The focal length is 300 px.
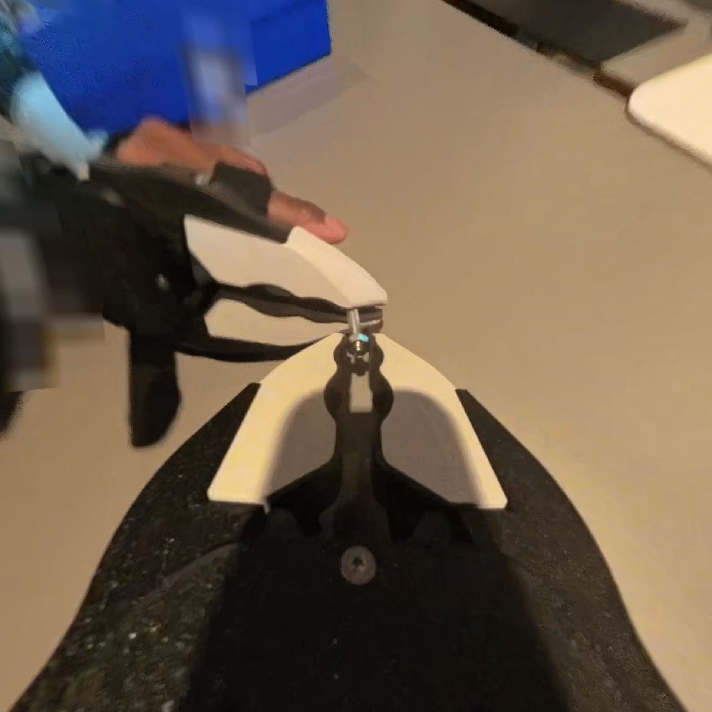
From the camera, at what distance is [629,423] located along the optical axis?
14.2 centimetres

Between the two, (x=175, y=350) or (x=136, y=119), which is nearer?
(x=175, y=350)

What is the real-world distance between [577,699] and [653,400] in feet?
0.526

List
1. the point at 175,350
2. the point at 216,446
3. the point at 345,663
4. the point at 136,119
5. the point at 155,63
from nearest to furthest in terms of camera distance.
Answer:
1. the point at 345,663
2. the point at 216,446
3. the point at 175,350
4. the point at 155,63
5. the point at 136,119

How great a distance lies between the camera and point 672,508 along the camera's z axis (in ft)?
0.413

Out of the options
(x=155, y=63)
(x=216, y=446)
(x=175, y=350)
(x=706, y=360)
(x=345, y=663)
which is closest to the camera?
(x=345, y=663)

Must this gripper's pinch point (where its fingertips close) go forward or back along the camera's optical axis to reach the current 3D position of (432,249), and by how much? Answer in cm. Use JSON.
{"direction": "forward", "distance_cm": 6.4}

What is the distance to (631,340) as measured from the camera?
0.159 m

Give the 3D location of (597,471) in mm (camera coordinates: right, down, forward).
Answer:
(110, 53, 136)

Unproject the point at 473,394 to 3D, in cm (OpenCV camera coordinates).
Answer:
(6.3, 2.1, 16.1)

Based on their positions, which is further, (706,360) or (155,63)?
(155,63)

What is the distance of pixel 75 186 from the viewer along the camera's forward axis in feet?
0.360

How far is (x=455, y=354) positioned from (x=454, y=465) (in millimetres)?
113

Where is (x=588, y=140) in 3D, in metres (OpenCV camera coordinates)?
(0.176, -0.163, 0.226)

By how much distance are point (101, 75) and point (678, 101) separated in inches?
18.92

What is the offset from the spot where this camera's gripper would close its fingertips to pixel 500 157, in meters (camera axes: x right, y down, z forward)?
(0.114, -0.145, 0.091)

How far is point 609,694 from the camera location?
0.037 meters

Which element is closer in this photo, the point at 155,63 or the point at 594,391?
the point at 594,391

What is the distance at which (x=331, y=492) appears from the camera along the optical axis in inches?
3.00

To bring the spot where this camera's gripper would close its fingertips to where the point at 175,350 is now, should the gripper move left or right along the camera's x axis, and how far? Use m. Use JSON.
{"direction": "left", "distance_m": 0.126}

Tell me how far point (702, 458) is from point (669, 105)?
10.31 inches

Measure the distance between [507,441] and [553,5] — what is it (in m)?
0.492

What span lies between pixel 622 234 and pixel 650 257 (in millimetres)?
22

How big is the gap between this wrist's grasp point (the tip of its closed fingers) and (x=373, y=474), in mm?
70

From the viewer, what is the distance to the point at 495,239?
202 millimetres

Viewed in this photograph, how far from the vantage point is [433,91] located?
0.942 ft

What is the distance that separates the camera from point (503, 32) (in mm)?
329
